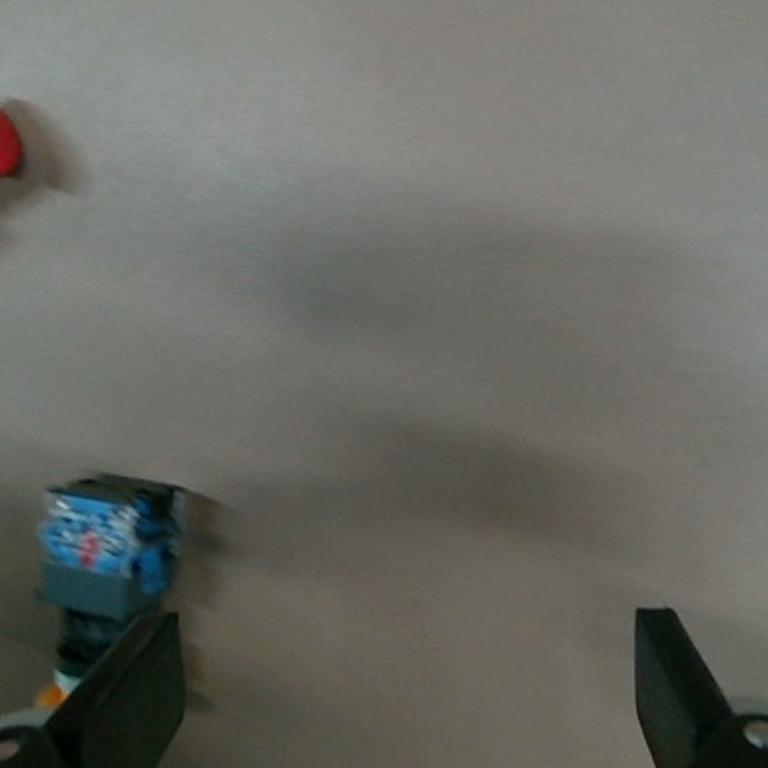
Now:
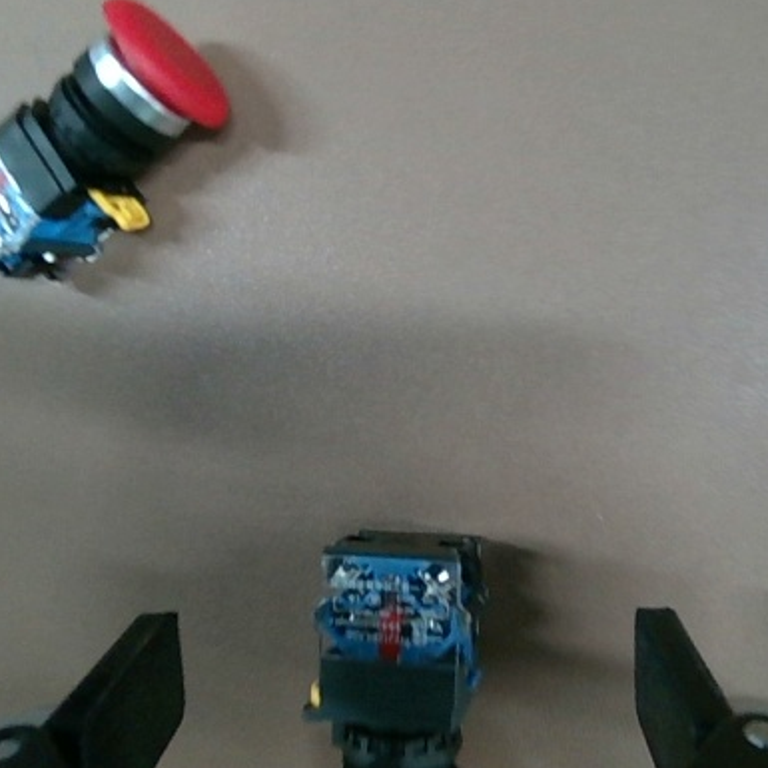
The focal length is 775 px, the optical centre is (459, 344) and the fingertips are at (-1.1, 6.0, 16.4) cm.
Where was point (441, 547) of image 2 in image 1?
[136, 494]
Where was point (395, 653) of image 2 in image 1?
[87, 563]
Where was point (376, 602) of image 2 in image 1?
[79, 528]
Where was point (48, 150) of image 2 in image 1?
out of view
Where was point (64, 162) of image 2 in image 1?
out of view
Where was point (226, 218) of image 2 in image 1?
[24, 236]
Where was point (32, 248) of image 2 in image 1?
out of view
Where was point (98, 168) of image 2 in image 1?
out of view
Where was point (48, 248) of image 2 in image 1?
out of view
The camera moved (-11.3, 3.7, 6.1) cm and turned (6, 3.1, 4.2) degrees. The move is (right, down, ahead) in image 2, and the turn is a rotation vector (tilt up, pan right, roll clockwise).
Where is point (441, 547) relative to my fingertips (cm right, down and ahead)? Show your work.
Same point in image 1: (136, 494)
Lens distortion: small
With the camera's turn undone = (136, 494) rotated by (-6, -3.1, -4.2) degrees = (91, 611)
Parallax in x = 91 - 441 = -350 px
Pixels from centre = 91 - 459 = -368 px
Depth = (focal length * move right - pixels from centre * move ahead) / parallax = (775 * (-11.3) - (-368) * 6.1) / (-350) = (-8757.5 - (-2244.8)) / (-350) = -6512.7 / (-350) = 18.6 cm
Right of the camera = (x - centre x) * depth / focal length = (441 - 459) * 18.6 / 775 = -0.4 cm
Down from the camera = (y - centre y) * depth / focal length = (547 - 344) * 18.6 / 775 = 4.9 cm
Offset = (right, down, depth) - fingertips = (-0.4, 4.9, 18.6) - (-1.1, 6.0, 16.4) = (0.7, -1.1, 2.2) cm
Would the fingertips close on that exact spot? no
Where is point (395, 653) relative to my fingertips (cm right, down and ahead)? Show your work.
Same point in image 1: (87, 563)
Lens distortion: small
With the camera's turn undone = (87, 563) rotated by (-6, -3.1, -4.2) degrees = (40, 692)
Parallax in x = 40 - 395 = -355 px
Pixels from centre = 40 - 459 = -419 px
Depth = (focal length * move right - pixels from centre * move ahead) / parallax = (775 * (-11.3) - (-419) * 6.1) / (-355) = (-8757.5 - (-2555.9)) / (-355) = -6201.6 / (-355) = 17.5 cm
Right of the camera = (x - centre x) * depth / focal length = (395 - 459) * 17.5 / 775 = -1.4 cm
Down from the camera = (y - centre y) * depth / focal length = (653 - 344) * 17.5 / 775 = 7.0 cm
Offset = (right, down, depth) - fingertips = (-1.4, 7.0, 17.5) - (-1.1, 6.0, 16.4) = (-0.3, 1.0, 1.1) cm
Would the fingertips close on that exact spot? maybe
